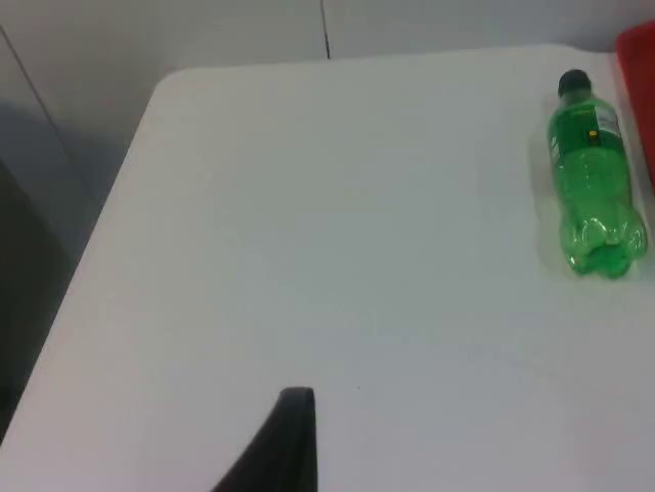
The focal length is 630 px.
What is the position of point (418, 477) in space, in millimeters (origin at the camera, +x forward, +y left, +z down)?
(416, -57, 145)

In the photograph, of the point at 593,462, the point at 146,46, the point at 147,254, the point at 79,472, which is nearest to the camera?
the point at 593,462

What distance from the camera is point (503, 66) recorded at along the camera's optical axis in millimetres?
724

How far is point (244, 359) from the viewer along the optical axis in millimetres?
492

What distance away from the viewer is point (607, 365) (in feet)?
1.494

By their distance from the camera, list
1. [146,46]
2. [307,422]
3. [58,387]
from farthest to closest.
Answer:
[146,46] > [58,387] > [307,422]

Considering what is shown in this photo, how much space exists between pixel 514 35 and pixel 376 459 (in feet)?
1.752

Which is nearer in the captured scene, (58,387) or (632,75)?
(58,387)

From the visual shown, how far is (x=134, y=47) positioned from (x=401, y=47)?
32.5 centimetres

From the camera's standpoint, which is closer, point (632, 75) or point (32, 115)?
point (632, 75)

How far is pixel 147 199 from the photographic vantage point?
2.087 ft

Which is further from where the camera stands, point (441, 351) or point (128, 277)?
point (128, 277)

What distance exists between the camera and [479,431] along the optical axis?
43.3 cm

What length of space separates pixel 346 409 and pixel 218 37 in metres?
0.502

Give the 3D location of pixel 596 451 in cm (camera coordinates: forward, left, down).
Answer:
(41.5, -17.3, 12.7)

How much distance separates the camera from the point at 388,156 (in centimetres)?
64.1

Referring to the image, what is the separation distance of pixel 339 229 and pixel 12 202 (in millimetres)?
655

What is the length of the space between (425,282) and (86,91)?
55.2 cm

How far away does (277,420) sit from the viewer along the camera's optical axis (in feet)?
0.332

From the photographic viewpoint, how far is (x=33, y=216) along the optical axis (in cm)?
103.7

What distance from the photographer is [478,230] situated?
0.558 metres

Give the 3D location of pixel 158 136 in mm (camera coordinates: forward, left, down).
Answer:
(708, 194, -135)

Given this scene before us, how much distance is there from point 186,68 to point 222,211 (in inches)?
10.76
